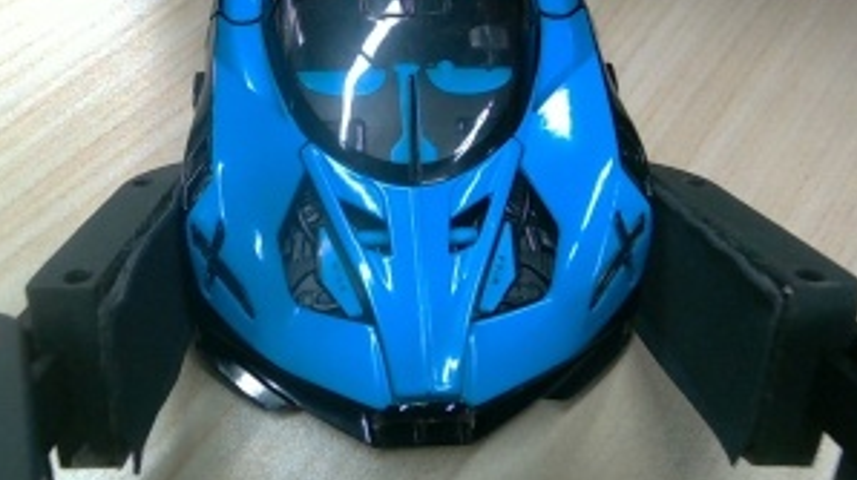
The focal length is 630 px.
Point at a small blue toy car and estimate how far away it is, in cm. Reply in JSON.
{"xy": [415, 208], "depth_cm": 7.9}
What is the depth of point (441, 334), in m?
0.074
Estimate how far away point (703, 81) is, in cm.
12.9
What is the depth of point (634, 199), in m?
0.081
